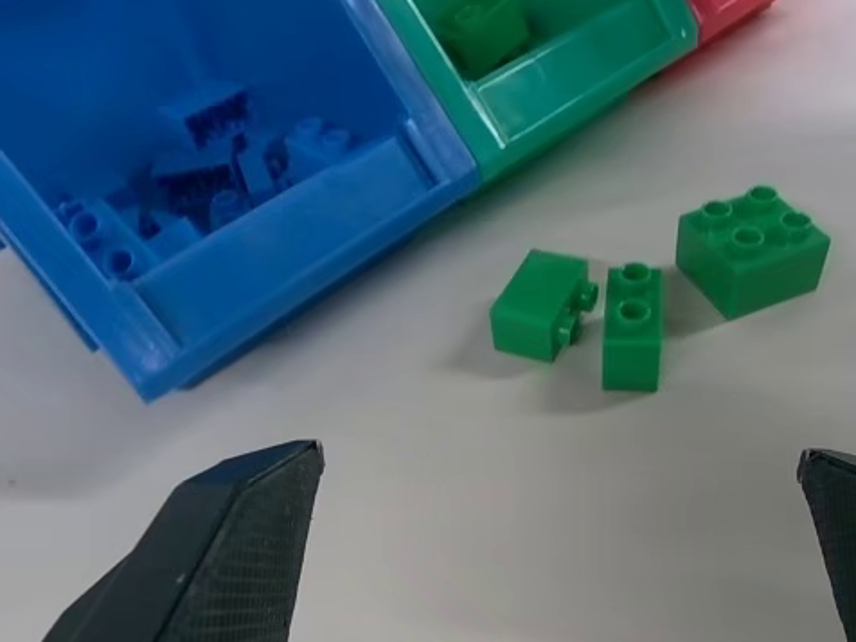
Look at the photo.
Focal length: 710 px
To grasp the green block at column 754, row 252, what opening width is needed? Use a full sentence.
A grasp on the green block at column 754, row 252 requires a jaw opening of about 3.9 cm.
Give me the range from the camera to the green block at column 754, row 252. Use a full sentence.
The depth of the green block at column 754, row 252 is 20.6 cm.
